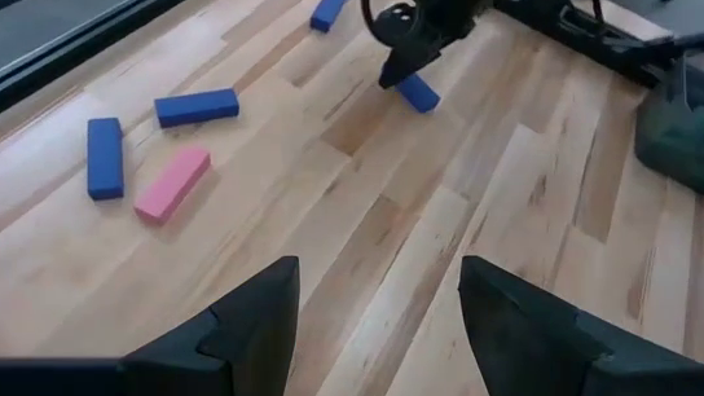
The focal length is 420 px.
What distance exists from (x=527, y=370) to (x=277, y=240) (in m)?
0.297

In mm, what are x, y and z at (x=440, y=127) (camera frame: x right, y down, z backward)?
(98, -78, -469)

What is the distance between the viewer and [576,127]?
20.41 inches

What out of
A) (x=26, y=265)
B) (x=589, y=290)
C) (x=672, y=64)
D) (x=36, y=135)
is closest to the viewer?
(x=26, y=265)

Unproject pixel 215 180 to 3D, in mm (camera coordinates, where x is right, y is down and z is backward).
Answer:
(-122, -16, -373)

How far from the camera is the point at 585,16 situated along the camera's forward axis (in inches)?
24.24

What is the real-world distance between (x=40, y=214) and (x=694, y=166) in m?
0.659

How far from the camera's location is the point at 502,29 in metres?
0.600

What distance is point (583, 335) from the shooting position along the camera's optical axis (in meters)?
0.065

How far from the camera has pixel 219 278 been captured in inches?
12.93

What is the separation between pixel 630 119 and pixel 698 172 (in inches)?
4.11

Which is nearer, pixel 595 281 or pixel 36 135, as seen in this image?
pixel 36 135

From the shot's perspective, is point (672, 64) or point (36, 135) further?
point (672, 64)

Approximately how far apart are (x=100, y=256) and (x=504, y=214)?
14.29 inches

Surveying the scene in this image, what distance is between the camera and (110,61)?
41.9cm

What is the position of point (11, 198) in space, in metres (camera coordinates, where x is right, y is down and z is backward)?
(-0.271, 0.001, -0.326)

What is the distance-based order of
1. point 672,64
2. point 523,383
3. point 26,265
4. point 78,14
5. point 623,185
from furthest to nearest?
point 78,14
point 672,64
point 623,185
point 26,265
point 523,383

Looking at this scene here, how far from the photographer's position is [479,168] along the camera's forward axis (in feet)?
1.467

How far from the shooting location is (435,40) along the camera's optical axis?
388 millimetres

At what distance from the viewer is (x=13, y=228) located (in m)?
0.314

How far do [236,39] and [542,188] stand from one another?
37.6 cm

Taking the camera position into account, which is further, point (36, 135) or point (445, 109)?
point (445, 109)

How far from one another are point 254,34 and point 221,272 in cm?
29.2
